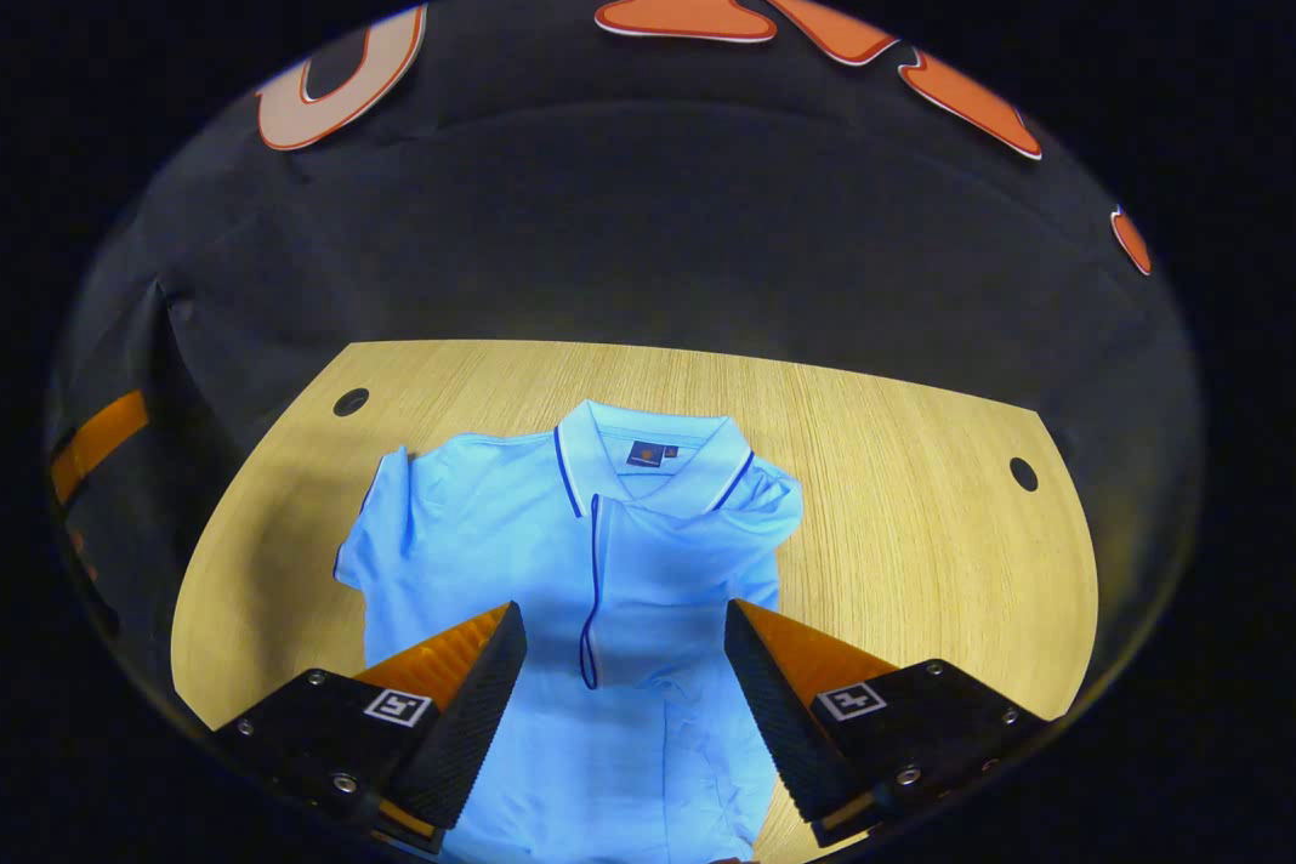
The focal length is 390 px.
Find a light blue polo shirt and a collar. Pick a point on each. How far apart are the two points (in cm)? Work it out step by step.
Light blue polo shirt: at (609, 519), depth ≈ 27.7 cm
Collar: at (695, 489), depth ≈ 30.0 cm
Gap across the image ≈ 7.1 cm
Depth gap = 30.0 - 27.7 = 2.3 cm
Total distance = √(gap across the image² + depth gap²) = √(7.1² + 2.3²) = 7.5 cm
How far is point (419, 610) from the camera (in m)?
0.237
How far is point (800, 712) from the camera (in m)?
0.066
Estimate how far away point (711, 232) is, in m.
0.281
